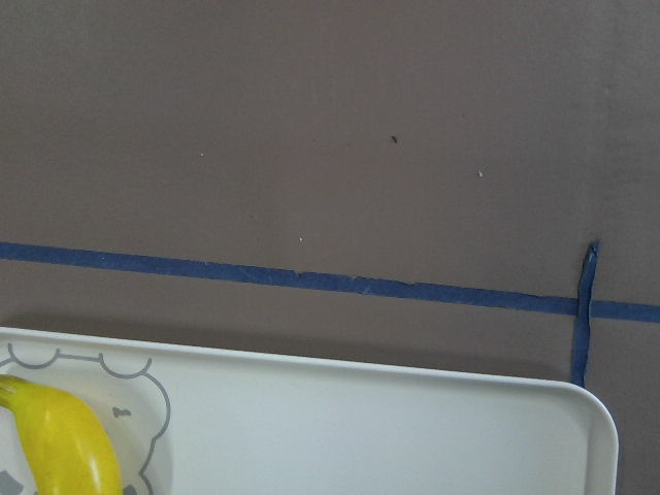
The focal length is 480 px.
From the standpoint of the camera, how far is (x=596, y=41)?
280 millimetres

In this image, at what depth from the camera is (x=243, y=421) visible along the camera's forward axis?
10.93 inches

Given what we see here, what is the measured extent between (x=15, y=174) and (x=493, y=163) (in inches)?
11.21

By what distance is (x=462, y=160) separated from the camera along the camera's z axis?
11.05 inches

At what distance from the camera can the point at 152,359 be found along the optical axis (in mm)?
280

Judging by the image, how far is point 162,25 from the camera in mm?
288

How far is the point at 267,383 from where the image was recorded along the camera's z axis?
0.912 feet

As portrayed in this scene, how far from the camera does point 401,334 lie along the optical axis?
0.278m

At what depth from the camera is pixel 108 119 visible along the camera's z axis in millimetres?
287

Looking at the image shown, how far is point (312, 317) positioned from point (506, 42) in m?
0.197

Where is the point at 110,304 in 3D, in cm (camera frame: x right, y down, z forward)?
(-13.0, 3.2, 28.4)

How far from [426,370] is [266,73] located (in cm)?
19.6

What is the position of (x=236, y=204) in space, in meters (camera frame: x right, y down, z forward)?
(-0.056, -0.027, 0.284)

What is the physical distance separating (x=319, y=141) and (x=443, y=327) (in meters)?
0.131

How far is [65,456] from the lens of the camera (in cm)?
25.1

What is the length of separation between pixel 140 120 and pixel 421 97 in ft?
0.549

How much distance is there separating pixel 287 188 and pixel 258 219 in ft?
0.082

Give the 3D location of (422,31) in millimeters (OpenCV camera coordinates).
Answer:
(54, -129, 284)
